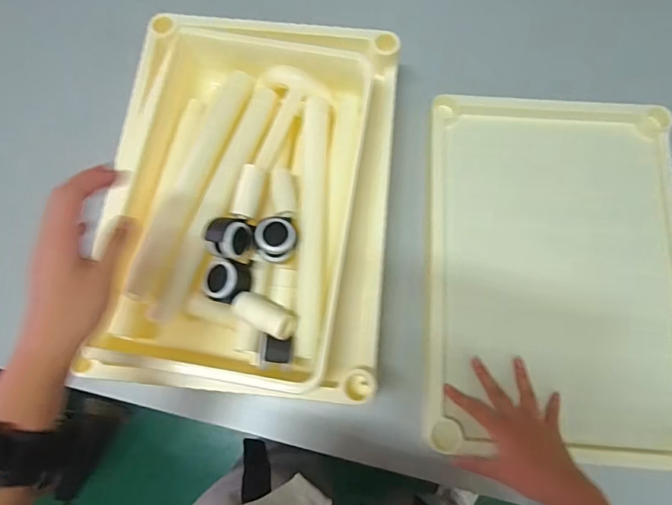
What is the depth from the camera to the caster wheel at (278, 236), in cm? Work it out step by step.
Edge pixels: (275, 216), (275, 262)
Actual size across the view: about 5.1 cm
Size in the image = 262 - 216 = 46 px
Focal length: about 460 px
Distance from the camera = focal length * actual size / size in the image = 460 * 5.1 / 46 = 51.0 cm
